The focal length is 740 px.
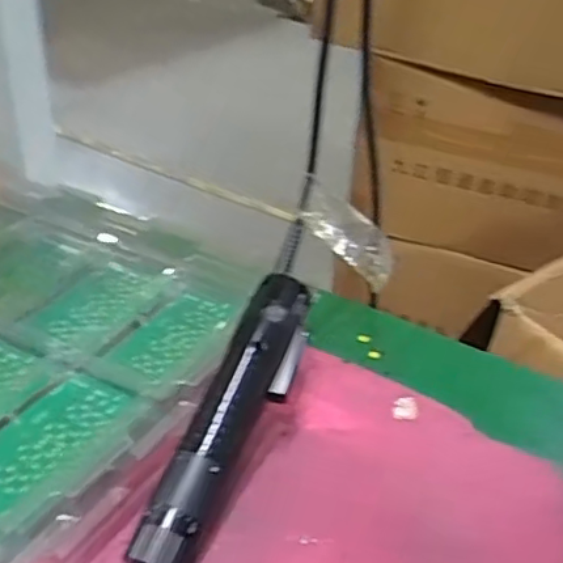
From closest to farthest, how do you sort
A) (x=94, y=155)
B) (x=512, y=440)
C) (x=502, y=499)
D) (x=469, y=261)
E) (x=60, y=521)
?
(x=60, y=521)
(x=502, y=499)
(x=512, y=440)
(x=469, y=261)
(x=94, y=155)

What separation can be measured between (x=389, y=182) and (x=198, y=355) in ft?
2.319

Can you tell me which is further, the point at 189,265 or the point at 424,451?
the point at 189,265

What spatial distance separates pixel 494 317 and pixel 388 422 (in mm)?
182

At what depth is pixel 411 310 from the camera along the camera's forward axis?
1235mm

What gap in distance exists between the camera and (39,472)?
0.410 m

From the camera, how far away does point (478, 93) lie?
100.1 centimetres

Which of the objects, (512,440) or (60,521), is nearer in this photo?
(60,521)

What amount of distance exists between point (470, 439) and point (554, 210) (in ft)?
2.131

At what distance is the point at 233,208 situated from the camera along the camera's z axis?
2647mm

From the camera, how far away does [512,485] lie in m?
0.452

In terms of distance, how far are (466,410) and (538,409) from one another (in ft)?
0.170

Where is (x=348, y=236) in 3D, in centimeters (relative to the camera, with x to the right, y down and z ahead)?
(4.4, -2.9, 48.6)

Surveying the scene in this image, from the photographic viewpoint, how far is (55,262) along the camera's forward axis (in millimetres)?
578

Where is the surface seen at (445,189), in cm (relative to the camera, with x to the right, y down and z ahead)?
(24.5, -13.7, 110.6)

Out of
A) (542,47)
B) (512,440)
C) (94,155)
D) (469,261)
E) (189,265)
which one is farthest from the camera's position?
(94,155)

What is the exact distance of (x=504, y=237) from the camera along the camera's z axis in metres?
1.100

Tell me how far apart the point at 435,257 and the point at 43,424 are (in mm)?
831

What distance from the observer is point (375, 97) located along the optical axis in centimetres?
107.7

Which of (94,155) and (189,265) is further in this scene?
(94,155)

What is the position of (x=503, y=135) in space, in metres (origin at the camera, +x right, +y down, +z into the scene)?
(0.305, -0.200, 1.020)

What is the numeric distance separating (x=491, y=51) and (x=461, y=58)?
4.2cm

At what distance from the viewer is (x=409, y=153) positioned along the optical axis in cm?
109.7
